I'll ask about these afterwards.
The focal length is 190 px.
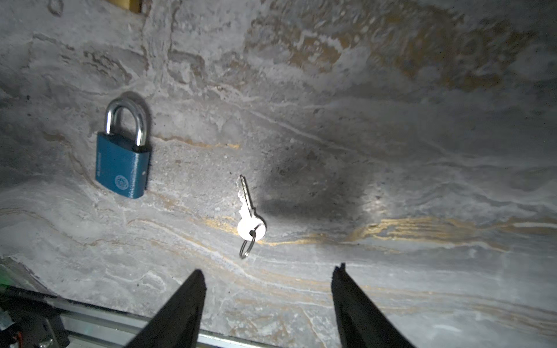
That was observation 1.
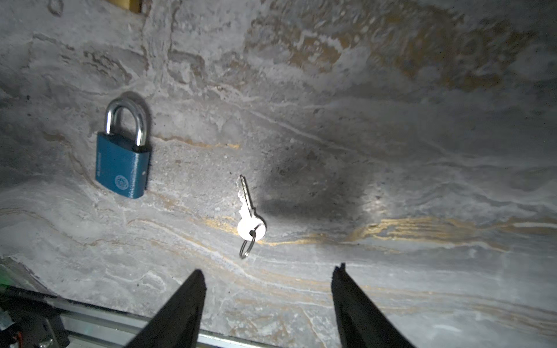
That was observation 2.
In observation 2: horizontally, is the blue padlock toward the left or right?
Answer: left
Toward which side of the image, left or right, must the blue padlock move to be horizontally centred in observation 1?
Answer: right
